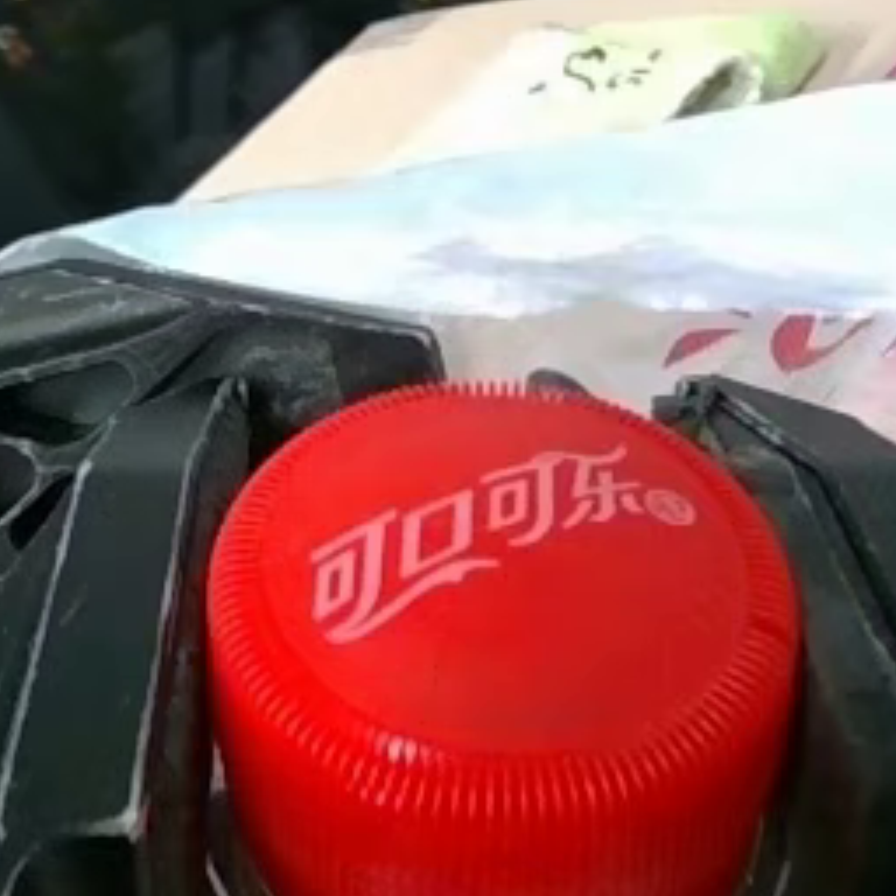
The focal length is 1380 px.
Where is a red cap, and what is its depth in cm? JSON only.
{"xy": [505, 687], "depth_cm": 6.3}
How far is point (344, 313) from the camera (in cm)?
9.8
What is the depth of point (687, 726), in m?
0.061
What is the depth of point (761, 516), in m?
0.073
